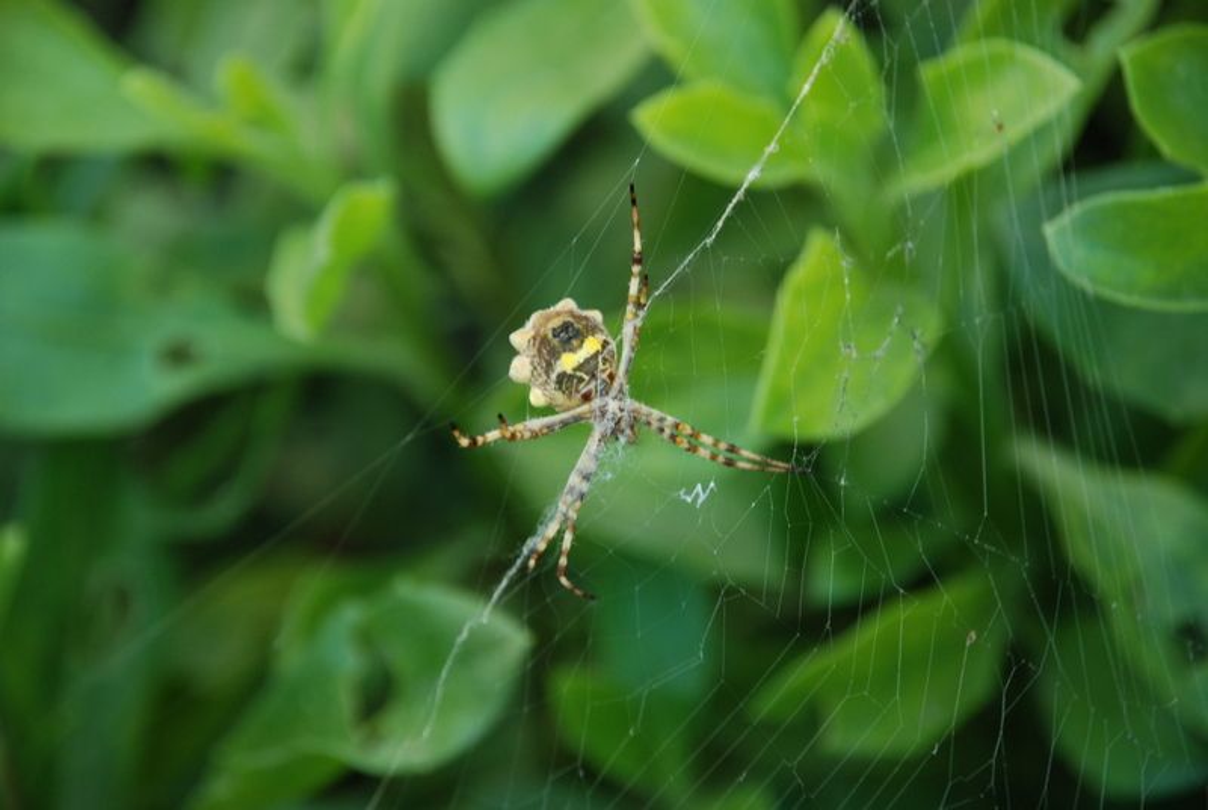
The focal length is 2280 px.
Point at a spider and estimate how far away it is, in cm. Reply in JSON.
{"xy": [598, 399], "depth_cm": 23.4}
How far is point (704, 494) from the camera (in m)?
0.21
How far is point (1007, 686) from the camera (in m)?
0.21
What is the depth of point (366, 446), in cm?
26.5
